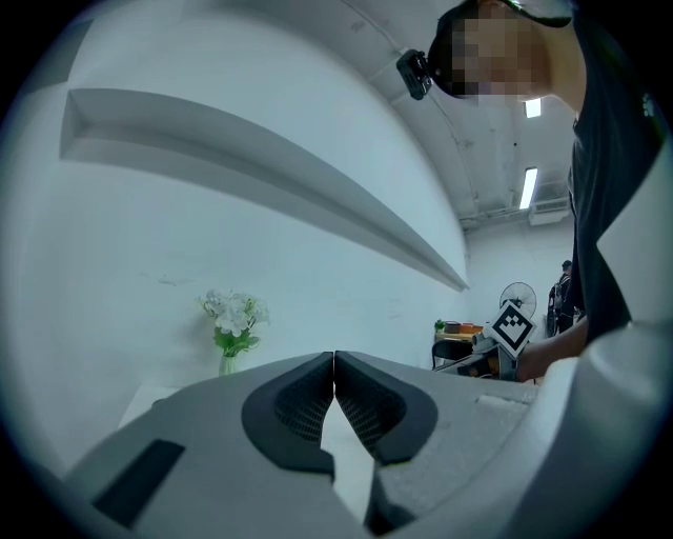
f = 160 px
Give me the depth of the spot at <262, 190>.
Options: 988 mm | 4159 mm | 481 mm | 2027 mm
Answer: 481 mm
Give an estimate of the distance between the spot at <385, 128> and the spot at <204, 175>.
Options: 525 mm | 1135 mm
Answer: 1135 mm
Check: the spot at <339, 235> nearer than 1600 mm to camera?
Options: No | Yes
Answer: Yes
quick check: the spot at <204, 175> or the spot at <385, 128> closer to cam?
Options: the spot at <385, 128> | the spot at <204, 175>
Answer: the spot at <204, 175>
How far back from the lens is the spot at <396, 159>?
Options: 1699 mm | 463 mm | 887 mm
Answer: 887 mm
